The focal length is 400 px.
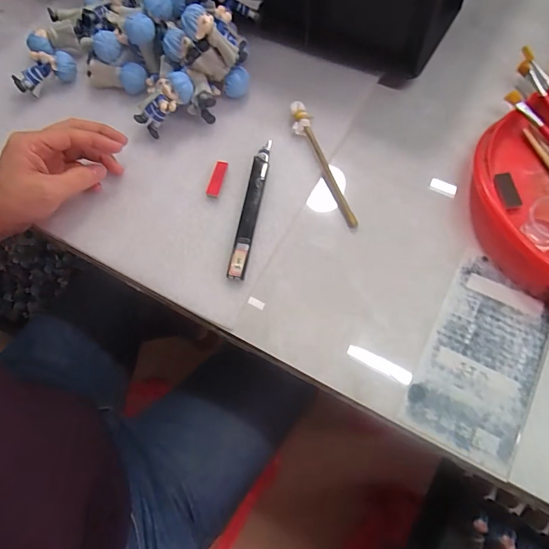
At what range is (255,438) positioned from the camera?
46.8 centimetres

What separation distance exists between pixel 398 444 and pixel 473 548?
559mm

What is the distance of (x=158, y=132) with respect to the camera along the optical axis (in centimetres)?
39.7

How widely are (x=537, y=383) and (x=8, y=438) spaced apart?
38.5 cm

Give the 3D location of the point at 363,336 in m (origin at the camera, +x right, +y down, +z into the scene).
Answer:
(0.070, 0.048, 0.313)

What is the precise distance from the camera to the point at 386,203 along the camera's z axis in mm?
364

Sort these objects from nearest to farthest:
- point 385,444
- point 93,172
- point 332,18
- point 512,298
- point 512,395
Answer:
point 512,395, point 512,298, point 93,172, point 332,18, point 385,444

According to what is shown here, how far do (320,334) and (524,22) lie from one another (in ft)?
1.415

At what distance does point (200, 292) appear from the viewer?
32.7 centimetres

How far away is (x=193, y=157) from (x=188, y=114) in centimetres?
4.7

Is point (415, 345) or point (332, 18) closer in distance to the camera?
point (415, 345)

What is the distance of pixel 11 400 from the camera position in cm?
29.8

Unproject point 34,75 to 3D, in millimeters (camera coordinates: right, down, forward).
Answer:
(-249, -207, 418)

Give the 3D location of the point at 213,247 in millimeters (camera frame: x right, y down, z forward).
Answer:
(-53, -23, 348)

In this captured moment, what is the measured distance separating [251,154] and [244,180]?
0.087 ft

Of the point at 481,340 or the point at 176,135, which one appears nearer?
the point at 481,340

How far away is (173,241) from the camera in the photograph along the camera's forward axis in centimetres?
35.3

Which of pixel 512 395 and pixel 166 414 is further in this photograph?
pixel 166 414

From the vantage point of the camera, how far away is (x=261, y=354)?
31.4 cm

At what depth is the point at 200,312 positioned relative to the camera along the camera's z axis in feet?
1.056

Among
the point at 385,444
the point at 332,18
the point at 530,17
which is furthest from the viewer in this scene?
the point at 385,444

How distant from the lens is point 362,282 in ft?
1.085

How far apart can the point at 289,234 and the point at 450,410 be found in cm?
18.5
